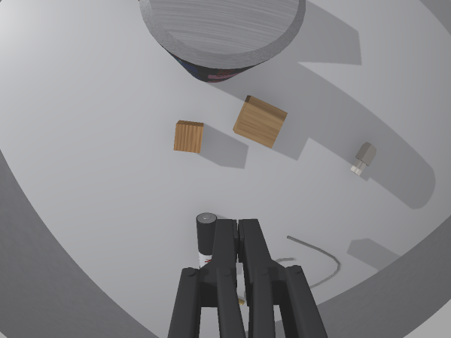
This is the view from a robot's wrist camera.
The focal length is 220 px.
Q: The can at [222, 28] is the target. How far do I shift sideways and vertically to align (millimeters)? Answer in JSON. Count right and down as positive.
A: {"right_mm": -10, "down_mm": -101}
Q: In the wrist image, what vertical offset does the plug at [364, 158] have from the end effector's pointing axis (millimeters)? Answer in JSON. Use signs: + is down.
A: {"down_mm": -23}
Q: The cube at [188, 136]: lateral and vertical shift needed to align the TCP (millimeters)? Answer in JSON. Positive means right and down.
A: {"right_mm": -36, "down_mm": -45}
Q: Distance and direction, both horizontal and vertical, from the gripper's aim to the battery at [205, 236] (millimeters)? Answer in JSON. Count right and down as positive.
A: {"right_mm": -24, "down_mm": 55}
